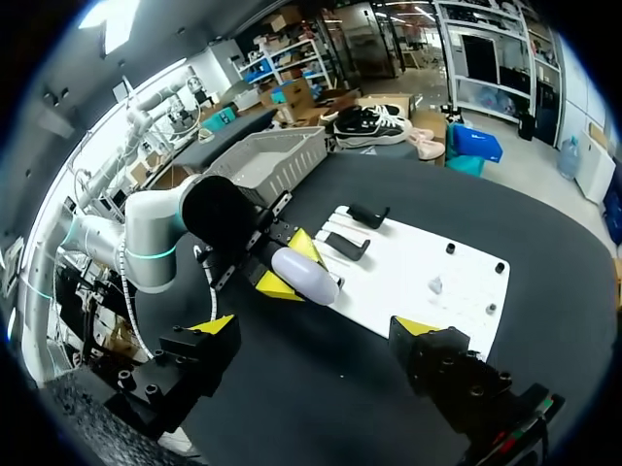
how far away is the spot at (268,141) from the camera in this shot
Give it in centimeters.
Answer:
60.4 cm.
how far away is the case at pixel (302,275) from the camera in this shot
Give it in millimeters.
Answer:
135 mm.
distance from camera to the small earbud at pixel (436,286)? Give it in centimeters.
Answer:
18.9 cm.
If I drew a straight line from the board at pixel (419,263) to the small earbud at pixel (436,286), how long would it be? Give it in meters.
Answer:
0.059 m.
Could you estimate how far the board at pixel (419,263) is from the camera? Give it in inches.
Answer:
9.6 in.
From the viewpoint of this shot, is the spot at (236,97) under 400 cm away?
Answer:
Yes.
